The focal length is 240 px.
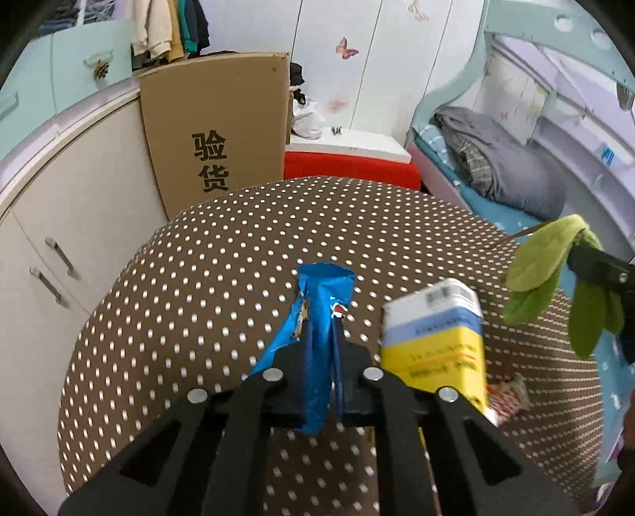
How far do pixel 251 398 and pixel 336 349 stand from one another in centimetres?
4.2

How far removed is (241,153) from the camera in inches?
26.12

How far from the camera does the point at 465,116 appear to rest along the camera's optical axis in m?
1.033

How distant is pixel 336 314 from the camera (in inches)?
4.85

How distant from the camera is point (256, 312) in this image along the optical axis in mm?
154

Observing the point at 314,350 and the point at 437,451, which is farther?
the point at 314,350

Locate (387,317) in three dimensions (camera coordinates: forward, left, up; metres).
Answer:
(0.158, -0.046, -0.035)

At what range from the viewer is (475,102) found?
1.104m

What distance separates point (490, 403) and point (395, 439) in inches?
5.13

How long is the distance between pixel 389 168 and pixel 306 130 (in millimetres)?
461

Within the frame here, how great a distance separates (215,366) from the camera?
126 mm

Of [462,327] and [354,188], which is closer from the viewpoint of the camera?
[462,327]

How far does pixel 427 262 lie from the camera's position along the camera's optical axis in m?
0.205

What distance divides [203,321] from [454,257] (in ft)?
0.739

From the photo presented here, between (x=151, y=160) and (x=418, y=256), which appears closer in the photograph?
(x=418, y=256)

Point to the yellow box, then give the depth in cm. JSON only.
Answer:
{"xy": [434, 337], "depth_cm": 11.8}

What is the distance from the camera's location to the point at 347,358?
0.089m

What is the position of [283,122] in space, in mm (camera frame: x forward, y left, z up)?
(615, 104, 413)
